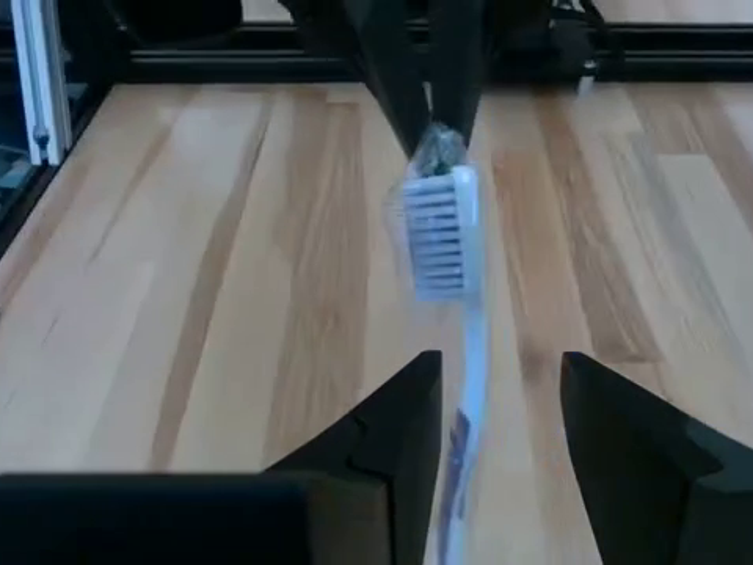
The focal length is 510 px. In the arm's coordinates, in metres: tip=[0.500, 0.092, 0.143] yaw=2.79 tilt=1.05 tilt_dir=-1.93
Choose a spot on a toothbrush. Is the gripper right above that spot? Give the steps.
Toothbrush: pixel (446, 250)
Going straight down, the gripper lands at: (474, 544)
Gap right in the image: about -0.013 m
Gap up in the image: about 0.016 m
Image right, in the arm's axes = (cos(yaw), sin(yaw)) = (cos(2.79), sin(2.79)) = (-0.939, 0.344)
Image up, in the arm's axes = (-sin(yaw), cos(yaw)) = (-0.344, -0.939)
Move = gap right * image right + gap up * image up = -0.013 * (-0.939, 0.344) + 0.016 * (-0.344, -0.939) = (0.007, -0.019) m
Target = tip + move = (0.500, 0.092) + (0.007, -0.019) = (0.507, 0.073) m
Length of the move = sqrt(0.007^2 + (-0.019)^2) = 0.02025 m
Lined up (within 0.02 m)? 0.02025 >= 0.02, so no
